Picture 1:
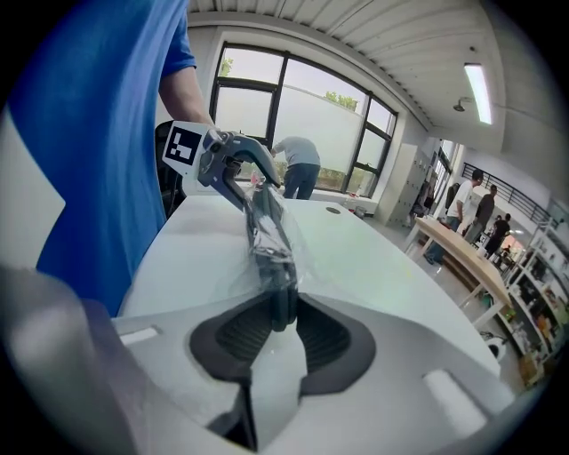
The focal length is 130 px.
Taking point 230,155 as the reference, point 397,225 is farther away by 2538 millimeters.
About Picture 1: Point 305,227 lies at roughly 328 millimeters from the camera.
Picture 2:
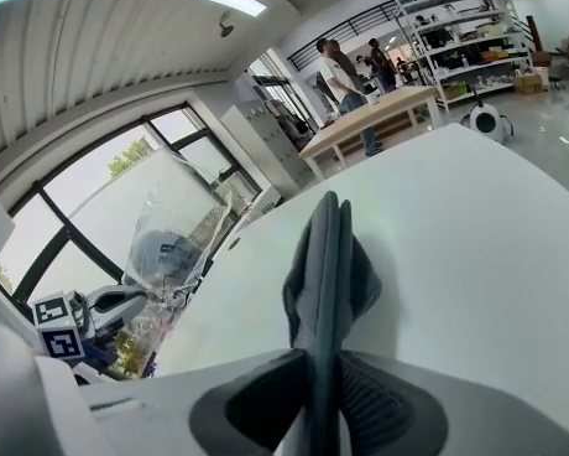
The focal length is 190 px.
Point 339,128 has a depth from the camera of 1282 millimeters.
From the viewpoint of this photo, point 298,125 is 4347 millimeters away.
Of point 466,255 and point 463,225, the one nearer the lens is point 466,255.
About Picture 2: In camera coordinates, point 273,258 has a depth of 354 millimeters.
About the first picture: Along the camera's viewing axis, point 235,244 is 232 millimeters out.
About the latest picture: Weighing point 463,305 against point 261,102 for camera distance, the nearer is point 463,305.
